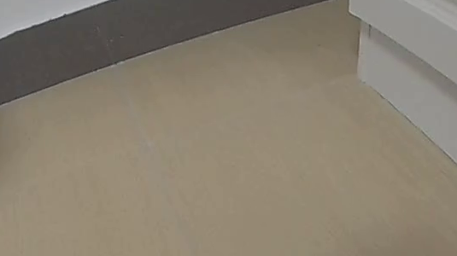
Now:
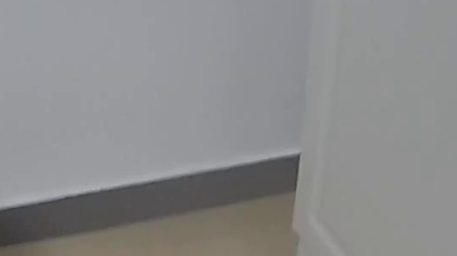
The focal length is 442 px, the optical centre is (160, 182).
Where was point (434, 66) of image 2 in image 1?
out of view
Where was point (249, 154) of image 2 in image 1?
out of view
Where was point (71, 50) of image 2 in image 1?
out of view
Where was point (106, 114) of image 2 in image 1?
out of view
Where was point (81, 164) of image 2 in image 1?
out of view
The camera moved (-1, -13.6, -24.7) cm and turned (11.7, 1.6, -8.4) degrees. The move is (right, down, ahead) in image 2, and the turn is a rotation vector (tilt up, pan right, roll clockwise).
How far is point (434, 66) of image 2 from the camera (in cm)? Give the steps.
Match in image 1: out of view, so can't triangulate
Estimated depth ≈ 34.3 cm
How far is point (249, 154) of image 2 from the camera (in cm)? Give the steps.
Match in image 1: out of view, so can't triangulate
Estimated depth ≈ 88.2 cm
